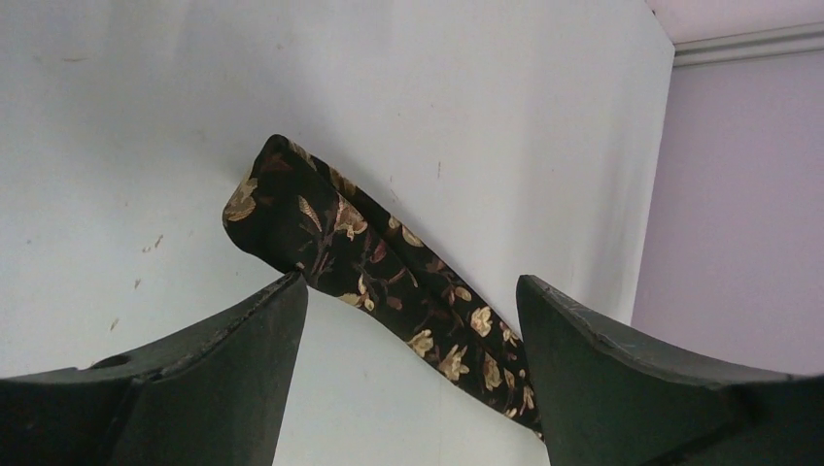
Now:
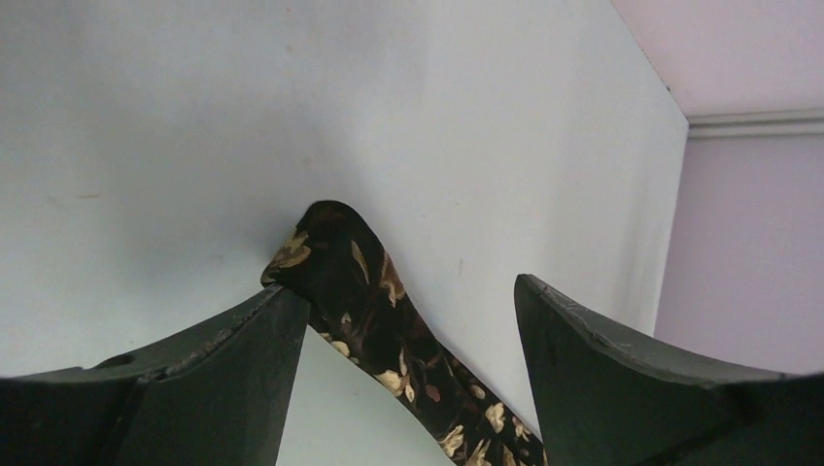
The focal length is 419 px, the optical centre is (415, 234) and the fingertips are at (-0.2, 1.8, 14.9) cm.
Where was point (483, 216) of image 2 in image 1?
[459, 124]
